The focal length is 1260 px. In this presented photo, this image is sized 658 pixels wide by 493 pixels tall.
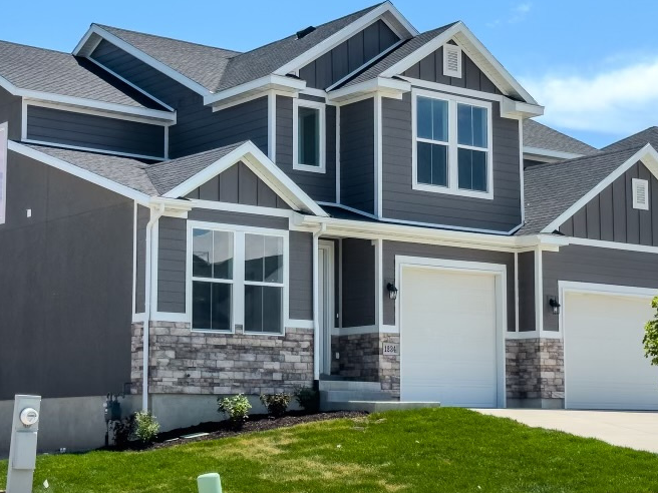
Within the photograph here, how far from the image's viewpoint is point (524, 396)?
82.6 feet

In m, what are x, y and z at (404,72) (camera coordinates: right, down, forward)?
(1.49, -3.42, 24.85)

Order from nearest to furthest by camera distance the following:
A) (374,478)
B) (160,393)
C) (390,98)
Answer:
(374,478) → (160,393) → (390,98)

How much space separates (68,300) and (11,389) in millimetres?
2506

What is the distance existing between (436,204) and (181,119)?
5736mm

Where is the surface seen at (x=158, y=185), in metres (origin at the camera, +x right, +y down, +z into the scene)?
(-2.86, -1.02, 21.37)

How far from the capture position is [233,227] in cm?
2149

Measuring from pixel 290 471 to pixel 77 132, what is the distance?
11.3 meters

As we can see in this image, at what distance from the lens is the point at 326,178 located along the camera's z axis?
82.7 ft

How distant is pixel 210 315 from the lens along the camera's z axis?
21109mm

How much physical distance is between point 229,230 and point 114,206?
6.48 feet

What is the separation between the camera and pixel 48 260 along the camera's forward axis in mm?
23150

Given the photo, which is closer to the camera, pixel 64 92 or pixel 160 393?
pixel 160 393

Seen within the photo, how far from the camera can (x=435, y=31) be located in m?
26.0

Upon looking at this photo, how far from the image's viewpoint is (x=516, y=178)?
2657 cm

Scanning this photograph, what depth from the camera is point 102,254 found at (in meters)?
21.6

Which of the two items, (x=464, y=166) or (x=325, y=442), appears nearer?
(x=325, y=442)

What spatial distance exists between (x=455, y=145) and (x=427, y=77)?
1506mm

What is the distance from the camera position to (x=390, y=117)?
80.9ft

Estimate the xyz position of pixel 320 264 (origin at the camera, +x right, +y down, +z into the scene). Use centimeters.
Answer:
(-16, 33, 2390)

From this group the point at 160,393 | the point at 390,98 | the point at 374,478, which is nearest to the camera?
the point at 374,478

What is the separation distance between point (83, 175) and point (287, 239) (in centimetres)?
370

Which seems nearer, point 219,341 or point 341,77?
point 219,341
